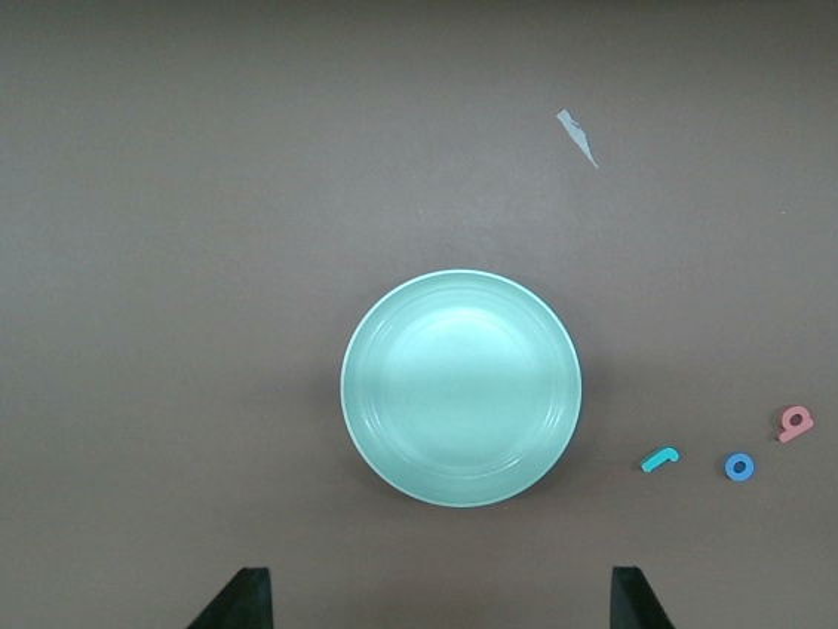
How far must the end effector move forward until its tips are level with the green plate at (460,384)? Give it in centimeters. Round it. 33
